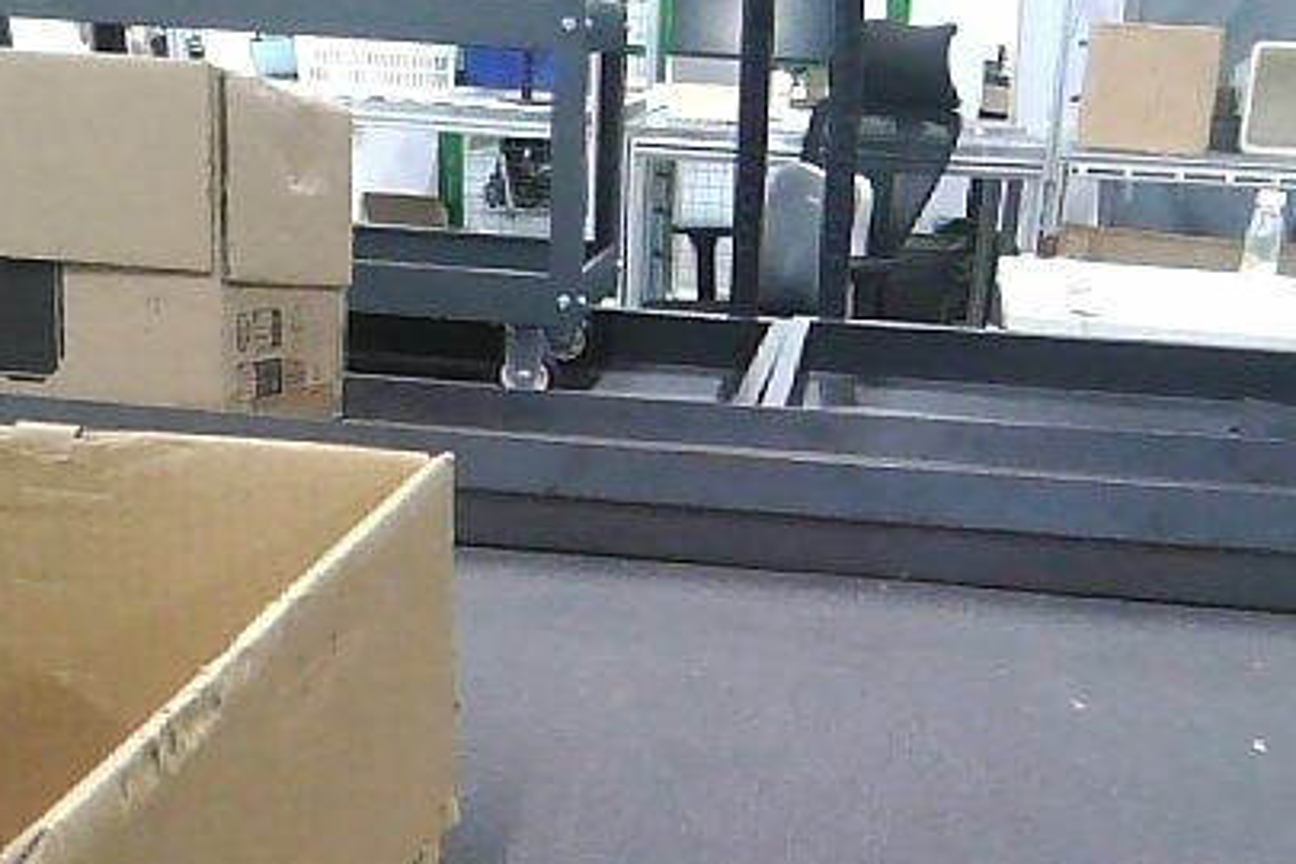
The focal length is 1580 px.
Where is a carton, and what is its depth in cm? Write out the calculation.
Position in the image: (120, 232)
Endpoints: (2, 388), (24, 56)
Size in pixels = √((24 - 2)² + (388 - 56)²) = 333 px
Real size ≈ 21.5 cm
Distance = focal length × real size / size in pixels = 1580 × 21.5 / 333 = 102.0 cm
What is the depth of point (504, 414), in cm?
117.4
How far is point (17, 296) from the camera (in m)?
1.056
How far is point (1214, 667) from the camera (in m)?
0.904
